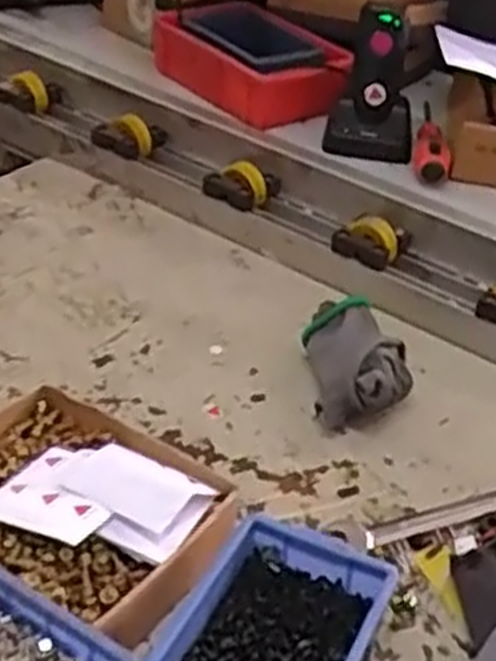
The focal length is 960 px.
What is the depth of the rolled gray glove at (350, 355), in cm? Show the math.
Opposite edges: (342, 298), (369, 415)
Physical size ≈ 9.2 cm
Size in pixels = √((369 − 342)² + (415 − 298)²) = 120 px
Distance from the camera = focal length × physical size ÷ size in pixels = 960 × 9.2 ÷ 120 = 73.6 cm
